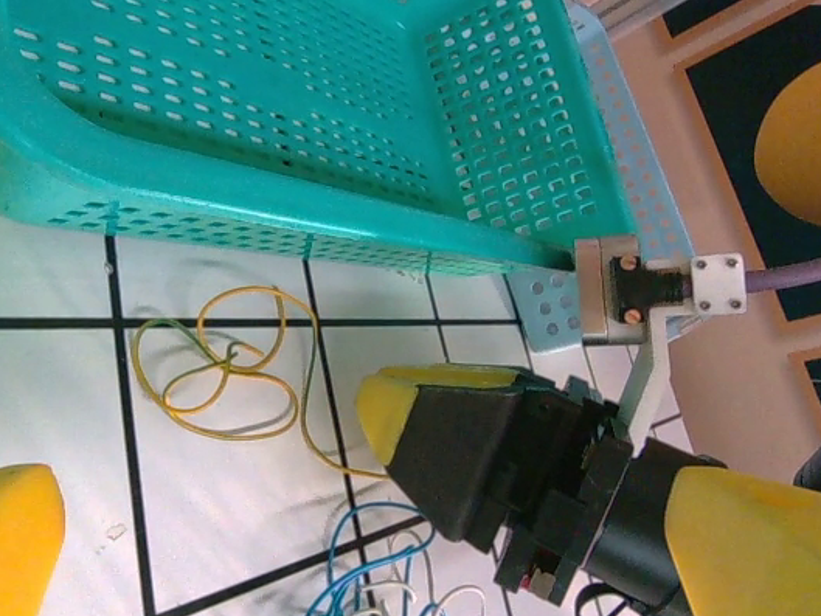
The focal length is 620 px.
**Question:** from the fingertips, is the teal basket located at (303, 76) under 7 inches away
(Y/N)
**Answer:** N

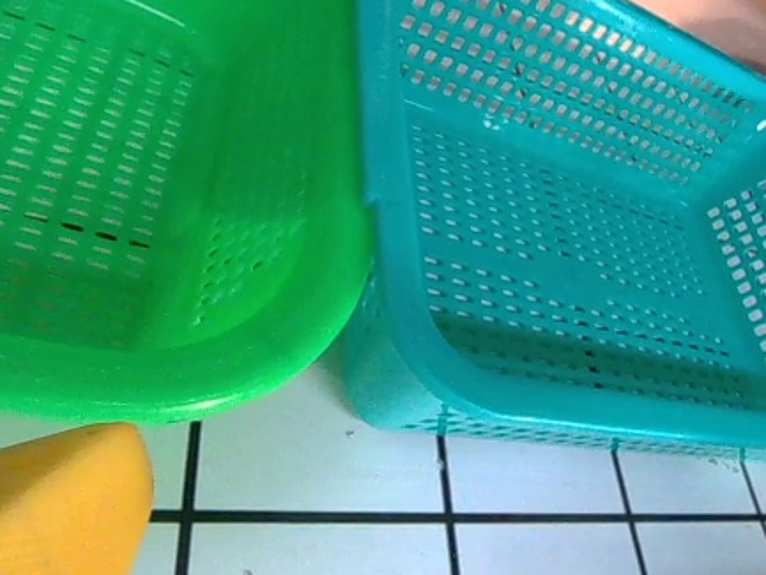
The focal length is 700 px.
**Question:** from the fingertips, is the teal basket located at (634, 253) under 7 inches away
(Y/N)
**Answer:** N

